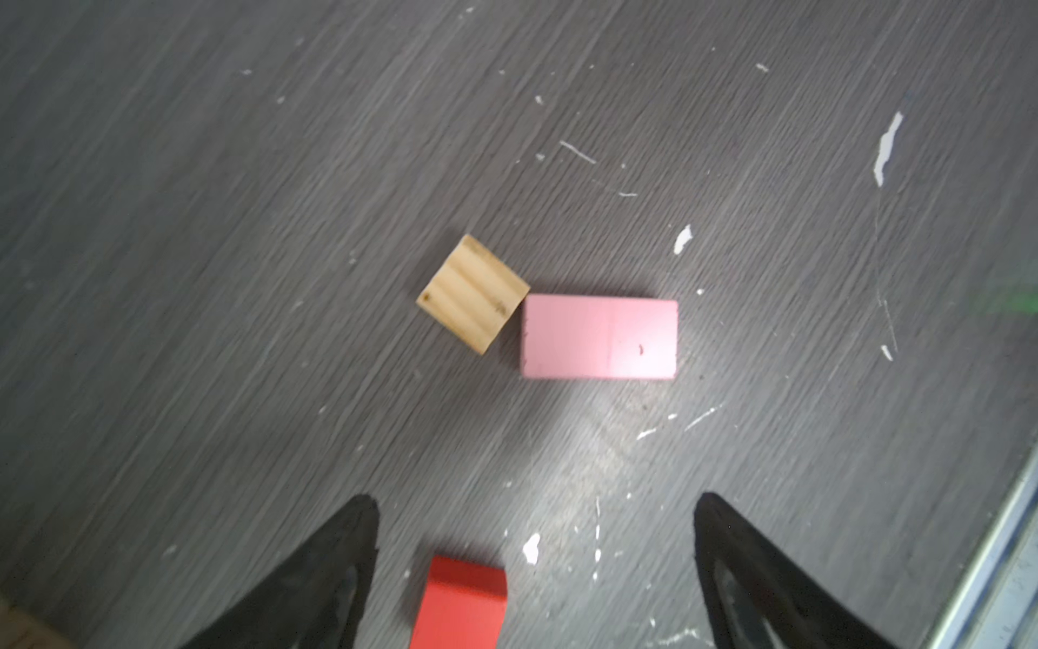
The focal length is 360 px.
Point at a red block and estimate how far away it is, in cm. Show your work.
Pixel: (464, 603)
Opposite edges: (421, 600), (503, 620)
Apparent size = √((503 - 421)² + (620 - 600)²) = 84 px
Physical size ≈ 3.0 cm
Distance from the camera = focal length × physical size / apparent size = 360 × 3.0 / 84 = 12.9 cm
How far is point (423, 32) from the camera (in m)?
0.139
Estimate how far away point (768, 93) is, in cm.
16.1
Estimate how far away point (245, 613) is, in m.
0.060
